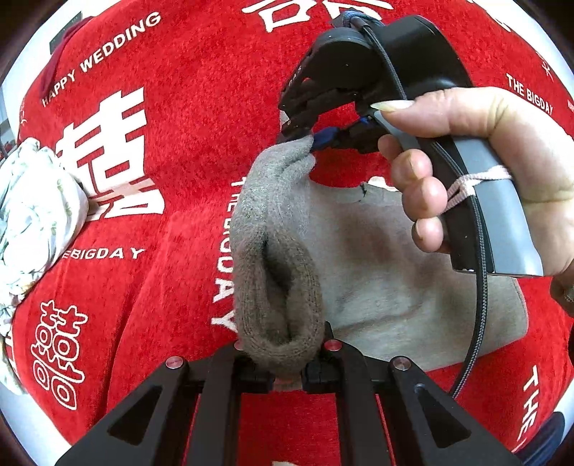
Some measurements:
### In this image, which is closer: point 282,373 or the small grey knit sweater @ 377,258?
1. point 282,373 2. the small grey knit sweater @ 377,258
1

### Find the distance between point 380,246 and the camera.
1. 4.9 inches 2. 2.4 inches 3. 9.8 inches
3

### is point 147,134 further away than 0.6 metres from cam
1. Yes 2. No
2

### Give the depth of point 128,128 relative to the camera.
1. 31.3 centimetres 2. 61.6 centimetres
1

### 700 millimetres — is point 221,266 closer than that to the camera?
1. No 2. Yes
2

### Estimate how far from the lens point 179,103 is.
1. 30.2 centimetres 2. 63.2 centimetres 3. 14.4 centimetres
1

